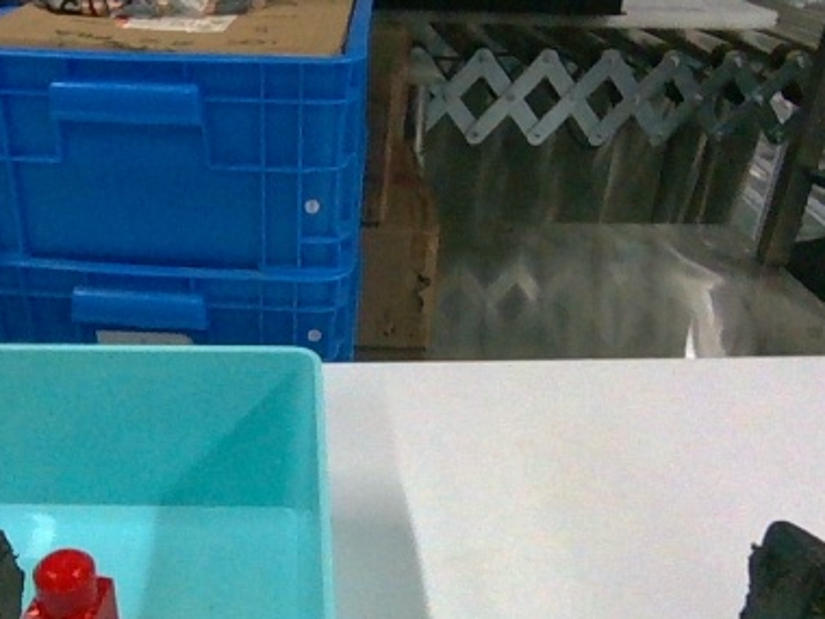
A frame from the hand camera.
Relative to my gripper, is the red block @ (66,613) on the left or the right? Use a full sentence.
In the photo, the red block @ (66,613) is found to the left of the gripper.
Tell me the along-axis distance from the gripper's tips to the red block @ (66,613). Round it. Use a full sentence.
Ignoring sideways offset, the red block @ (66,613) is ahead of the fingertips along the gripper's pointing direction by 7 inches.
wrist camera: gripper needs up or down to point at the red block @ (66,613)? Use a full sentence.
In the camera picture, the vertical way to aim at the red block @ (66,613) is down.
